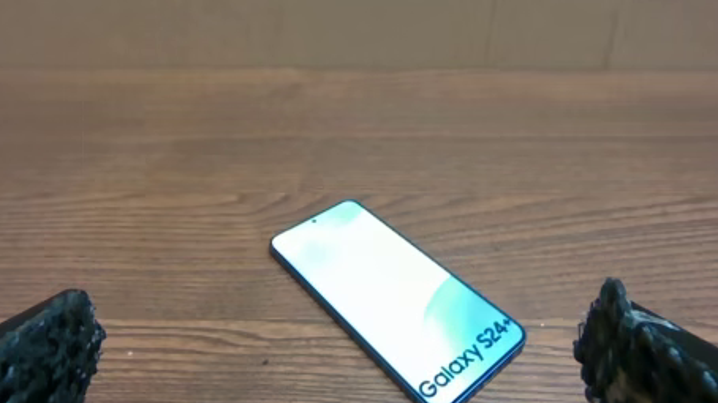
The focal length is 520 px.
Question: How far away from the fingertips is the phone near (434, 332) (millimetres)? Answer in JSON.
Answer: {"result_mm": 204}

